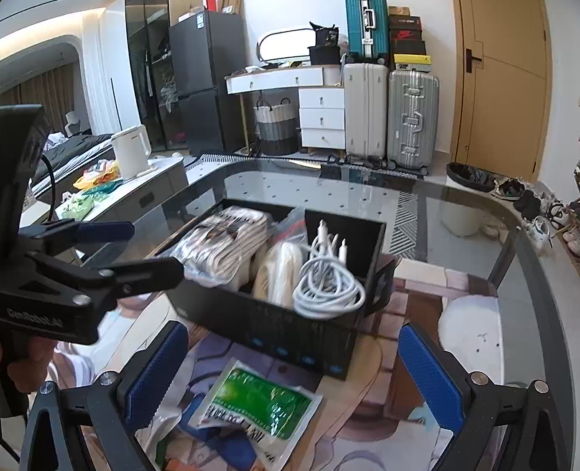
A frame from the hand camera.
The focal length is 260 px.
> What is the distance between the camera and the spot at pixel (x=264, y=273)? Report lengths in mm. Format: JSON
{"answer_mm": 222}
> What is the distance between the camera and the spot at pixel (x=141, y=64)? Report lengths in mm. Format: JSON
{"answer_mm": 2066}
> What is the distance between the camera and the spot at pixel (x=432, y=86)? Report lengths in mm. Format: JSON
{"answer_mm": 1249}
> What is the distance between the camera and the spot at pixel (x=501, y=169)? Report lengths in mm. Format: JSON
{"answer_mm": 1646}
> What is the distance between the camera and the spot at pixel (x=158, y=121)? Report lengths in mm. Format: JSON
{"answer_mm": 2483}
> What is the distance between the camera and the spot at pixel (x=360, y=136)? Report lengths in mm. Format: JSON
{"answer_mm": 1703}
